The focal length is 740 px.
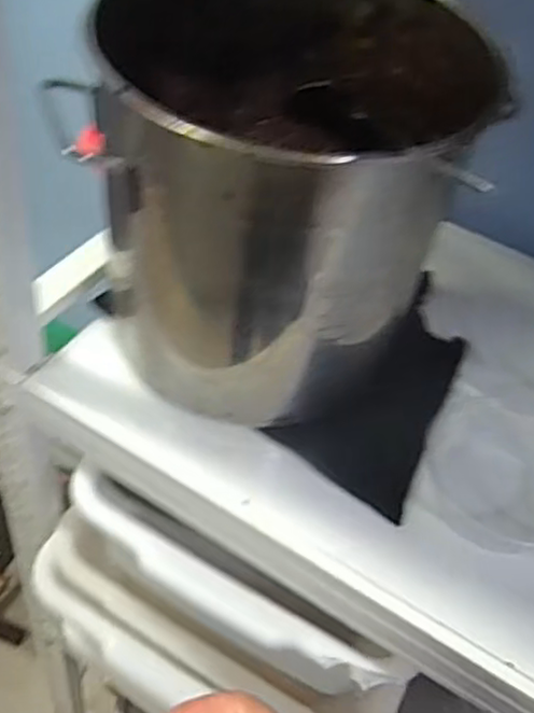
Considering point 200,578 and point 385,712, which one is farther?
point 385,712

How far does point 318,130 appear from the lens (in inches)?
19.84

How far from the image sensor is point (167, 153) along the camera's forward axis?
41.8 centimetres

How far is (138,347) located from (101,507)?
0.135 meters

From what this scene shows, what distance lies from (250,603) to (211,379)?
0.176 metres

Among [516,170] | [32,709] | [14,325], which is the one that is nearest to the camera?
[14,325]

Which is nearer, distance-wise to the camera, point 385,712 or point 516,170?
point 385,712

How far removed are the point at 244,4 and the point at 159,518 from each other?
39.2 cm

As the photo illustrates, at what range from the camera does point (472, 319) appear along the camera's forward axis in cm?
65.0

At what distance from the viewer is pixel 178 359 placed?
53.0cm

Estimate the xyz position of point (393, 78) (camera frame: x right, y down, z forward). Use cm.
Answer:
(8.5, -18.8, 50.7)

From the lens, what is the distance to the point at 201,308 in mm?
519

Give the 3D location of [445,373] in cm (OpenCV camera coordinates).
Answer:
(14.1, 1.3, 60.3)

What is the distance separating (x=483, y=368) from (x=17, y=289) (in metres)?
0.371

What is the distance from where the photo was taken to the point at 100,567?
687mm

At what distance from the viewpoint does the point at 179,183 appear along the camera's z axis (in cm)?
43.7

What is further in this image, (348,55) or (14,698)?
(14,698)

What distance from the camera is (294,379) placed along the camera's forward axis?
1.742 ft

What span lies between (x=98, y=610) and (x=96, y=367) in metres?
0.242

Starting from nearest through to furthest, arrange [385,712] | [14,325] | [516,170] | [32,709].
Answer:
[14,325] → [385,712] → [516,170] → [32,709]

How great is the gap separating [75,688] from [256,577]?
696 millimetres

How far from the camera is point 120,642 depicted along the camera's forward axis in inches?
26.02

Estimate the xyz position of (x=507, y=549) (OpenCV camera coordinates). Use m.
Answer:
(0.163, 0.131, 0.521)
